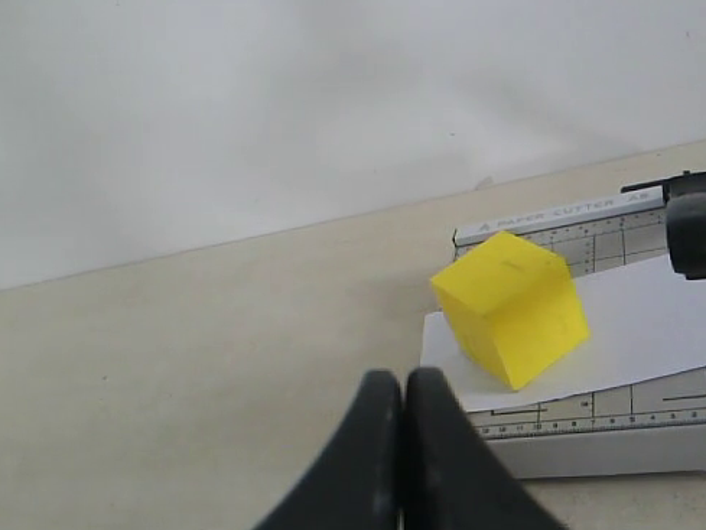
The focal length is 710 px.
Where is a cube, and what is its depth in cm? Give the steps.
Pixel: (513, 308)
Edge pixels: (476, 248), (552, 364)
Apparent size = √((552 − 476)² + (364 − 248)²) = 139 px
Real size ≈ 8.3 cm
Distance = focal length × real size / apparent size = 710 × 8.3 / 139 = 42.4 cm
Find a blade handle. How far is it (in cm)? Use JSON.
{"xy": [698, 223], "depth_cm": 23.3}
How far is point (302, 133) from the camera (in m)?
0.75
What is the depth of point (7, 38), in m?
0.77
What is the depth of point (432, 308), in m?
0.59
